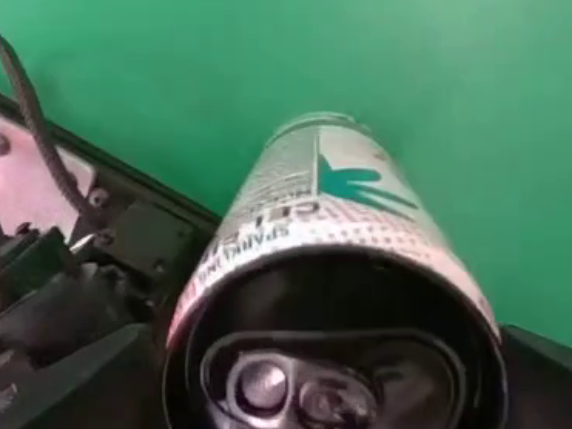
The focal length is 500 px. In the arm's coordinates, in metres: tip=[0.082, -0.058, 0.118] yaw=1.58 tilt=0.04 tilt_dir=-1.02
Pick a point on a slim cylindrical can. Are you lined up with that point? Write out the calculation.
Slim cylindrical can: at (329, 331)
Going straight down, the gripper lands at: (323, 344)
Error right in the picture ≈ -0.001 m
Error up in the picture ≈ 0.018 m
Picture right, in the arm's axes = (cos(yaw), sin(yaw)) = (cos(1.58), sin(1.58)) = (-0.009, 1.000)
Picture up, in the arm's axes = (-sin(yaw), cos(yaw)) = (-1.000, -0.009)
Move = error right × picture right + error up × picture up = -0.001 × (-0.009, 1.000) + 0.018 × (-1.000, -0.009) = (-0.018, -0.001) m
Target = tip + move = (0.082, -0.058) + (-0.018, -0.001) = (0.064, -0.059) m
Length of the move = √((-0.018)² + (-0.001)²) = 0.018 m
Lined up (within 0.02 m)? 0.018 < 0.02, so yes
